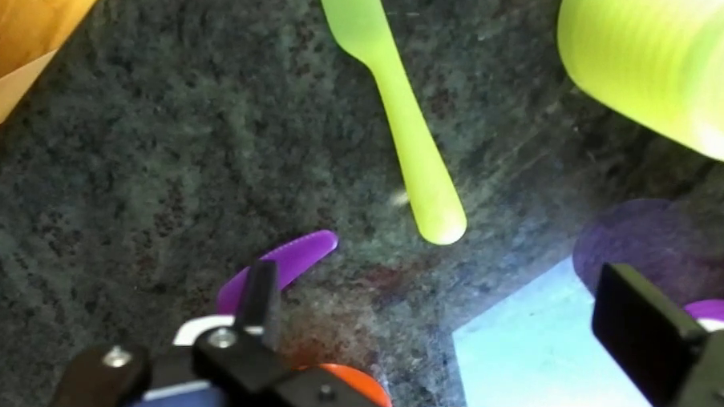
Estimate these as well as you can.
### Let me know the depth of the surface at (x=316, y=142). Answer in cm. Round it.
Roughly 27 centimeters.

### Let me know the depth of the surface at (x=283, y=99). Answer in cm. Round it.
Roughly 26 centimeters.

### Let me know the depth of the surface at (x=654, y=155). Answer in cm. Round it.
Roughly 27 centimeters.

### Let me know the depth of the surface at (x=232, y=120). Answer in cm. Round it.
Roughly 26 centimeters.

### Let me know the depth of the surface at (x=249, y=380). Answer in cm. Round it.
Roughly 10 centimeters.

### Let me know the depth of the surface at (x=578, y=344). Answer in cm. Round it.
Roughly 32 centimeters.

